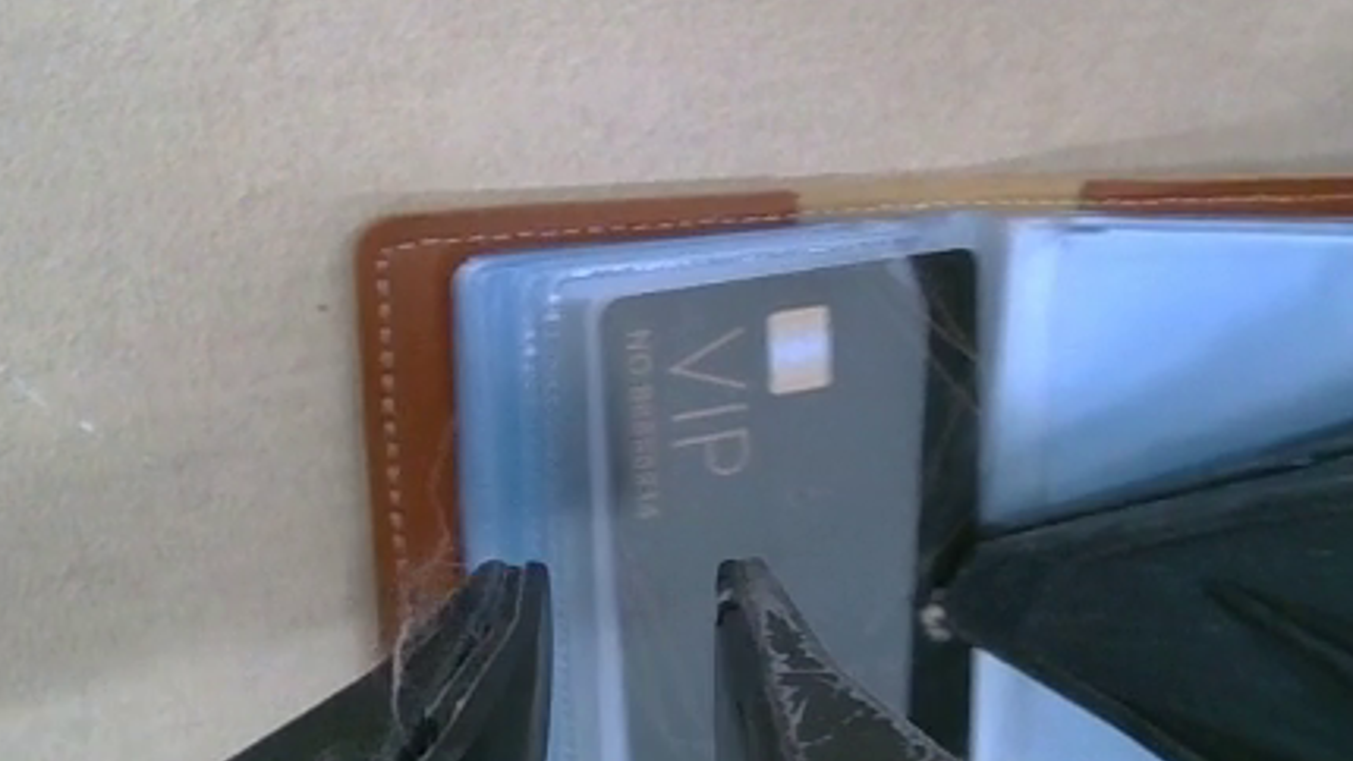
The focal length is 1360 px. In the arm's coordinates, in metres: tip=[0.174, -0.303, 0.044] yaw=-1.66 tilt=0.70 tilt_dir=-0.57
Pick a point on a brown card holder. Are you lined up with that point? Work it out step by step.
Brown card holder: at (416, 246)
Going straight down, the gripper lands at: (569, 522)
Offset right in the image ≈ -0.016 m
Offset up in the image ≈ 0.035 m
Image right, in the arm's axes = (cos(yaw), sin(yaw)) = (cos(-1.66), sin(-1.66)) = (-0.089, -0.996)
Image up, in the arm's axes = (-sin(yaw), cos(yaw)) = (0.996, -0.089)
Move = offset right * image right + offset up * image up = -0.016 * (-0.089, -0.996) + 0.035 * (0.996, -0.089) = (0.036, 0.013) m
Goal = tip + move = (0.174, -0.303) + (0.036, 0.013) = (0.210, -0.290) m
Distance to move = sqrt(0.036^2 + 0.013^2) = 0.038 m
Lined up (within 0.02 m)? 0.038 >= 0.02, so no
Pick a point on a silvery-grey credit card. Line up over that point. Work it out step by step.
Silvery-grey credit card: at (785, 382)
Going straight down, the gripper lands at: (569, 522)
Offset right in the image ≈ 0.029 m
Offset up in the image ≈ 0.017 m
Image right, in the arm's axes = (cos(yaw), sin(yaw)) = (cos(-1.66), sin(-1.66)) = (-0.089, -0.996)
Image up, in the arm's axes = (-sin(yaw), cos(yaw)) = (0.996, -0.089)
Move = offset right * image right + offset up * image up = 0.029 * (-0.089, -0.996) + 0.017 * (0.996, -0.089) = (0.014, -0.030) m
Goal = tip + move = (0.174, -0.303) + (0.014, -0.030) = (0.188, -0.333) m
Distance to move = sqrt(0.014^2 + (-0.030)^2) = 0.033 m
Lined up already (within 0.02 m)? 0.033 >= 0.02, so no
